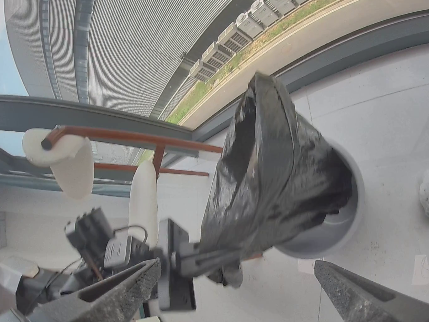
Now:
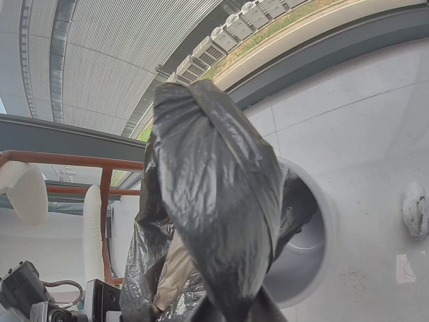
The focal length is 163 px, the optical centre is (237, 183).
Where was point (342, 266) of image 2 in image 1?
[365, 241]
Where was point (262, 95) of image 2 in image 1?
[298, 85]
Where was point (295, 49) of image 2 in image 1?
[329, 44]
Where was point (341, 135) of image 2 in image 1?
[370, 124]
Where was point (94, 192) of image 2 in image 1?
[148, 166]
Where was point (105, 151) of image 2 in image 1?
[146, 133]
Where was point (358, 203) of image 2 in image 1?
[382, 184]
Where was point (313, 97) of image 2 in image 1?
[346, 90]
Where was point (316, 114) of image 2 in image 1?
[348, 105]
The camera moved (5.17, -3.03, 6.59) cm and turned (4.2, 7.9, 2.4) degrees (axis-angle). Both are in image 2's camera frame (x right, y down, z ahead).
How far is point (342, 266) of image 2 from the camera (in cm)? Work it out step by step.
In image 1: (365, 241)
Lens distortion: too large to triangulate
Depth ≈ 32.2 cm
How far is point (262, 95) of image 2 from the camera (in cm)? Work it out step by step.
In image 1: (298, 85)
Lens distortion: too large to triangulate
Depth ≈ 50.1 cm
